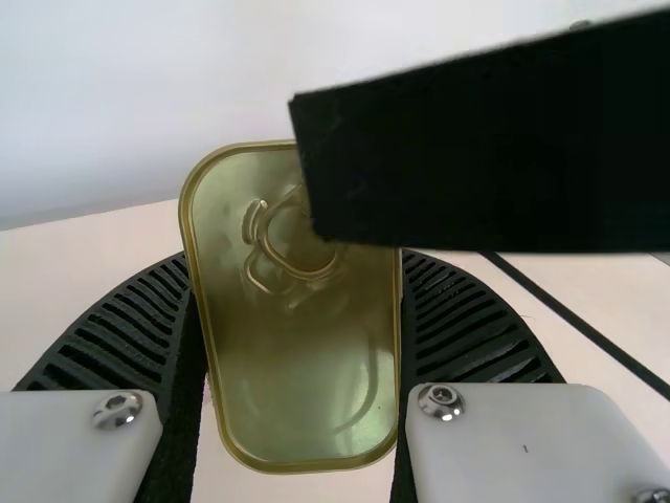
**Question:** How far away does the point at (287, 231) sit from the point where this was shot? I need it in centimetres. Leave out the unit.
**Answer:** 9.7

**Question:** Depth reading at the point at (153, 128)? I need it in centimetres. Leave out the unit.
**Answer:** 44.4

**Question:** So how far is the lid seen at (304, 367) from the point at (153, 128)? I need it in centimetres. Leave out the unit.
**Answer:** 42.0

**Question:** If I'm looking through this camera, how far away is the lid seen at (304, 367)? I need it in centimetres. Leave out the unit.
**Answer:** 10.5

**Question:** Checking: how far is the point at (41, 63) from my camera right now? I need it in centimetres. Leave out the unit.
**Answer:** 34.9

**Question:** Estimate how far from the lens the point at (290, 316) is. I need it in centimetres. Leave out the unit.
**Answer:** 10.2

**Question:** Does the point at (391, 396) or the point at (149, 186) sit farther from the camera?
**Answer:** point at (149, 186)

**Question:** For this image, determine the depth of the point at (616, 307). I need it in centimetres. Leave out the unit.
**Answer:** 50.2

